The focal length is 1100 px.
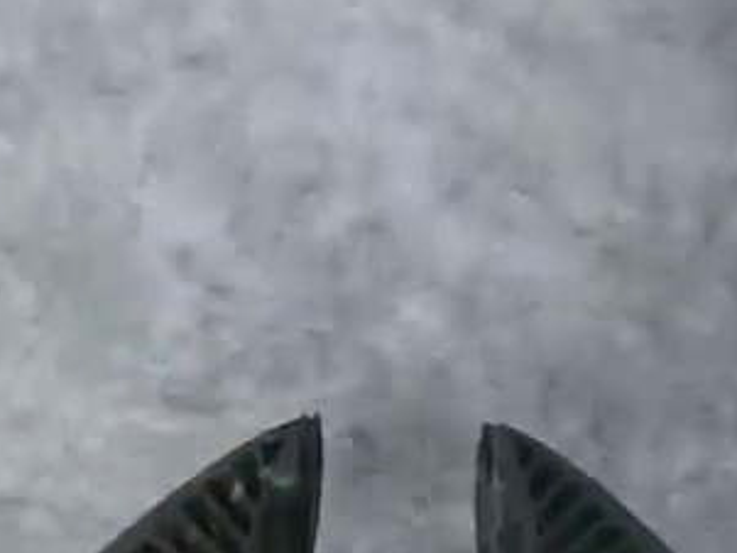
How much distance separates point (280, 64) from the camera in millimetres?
152

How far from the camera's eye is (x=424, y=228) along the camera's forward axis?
150mm

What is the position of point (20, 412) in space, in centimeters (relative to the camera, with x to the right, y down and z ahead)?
(-4.4, 1.7, 14.3)

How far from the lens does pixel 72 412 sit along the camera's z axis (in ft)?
0.470

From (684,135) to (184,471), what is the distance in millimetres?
83

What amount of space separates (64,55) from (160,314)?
37 mm

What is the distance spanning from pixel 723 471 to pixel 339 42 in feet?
0.260

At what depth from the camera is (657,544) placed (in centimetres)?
10.8

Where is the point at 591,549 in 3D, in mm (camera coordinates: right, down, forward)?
(22, 27, 107)

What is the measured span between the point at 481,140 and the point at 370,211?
1.8cm

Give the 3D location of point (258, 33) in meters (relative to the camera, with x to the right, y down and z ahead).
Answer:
(-0.015, -0.033, 0.152)

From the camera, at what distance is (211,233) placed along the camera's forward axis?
14.8 centimetres

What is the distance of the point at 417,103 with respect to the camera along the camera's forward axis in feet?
0.501

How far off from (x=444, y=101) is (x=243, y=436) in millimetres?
53

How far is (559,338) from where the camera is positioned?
0.489ft

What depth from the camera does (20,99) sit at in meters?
0.149

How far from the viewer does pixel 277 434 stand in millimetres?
124
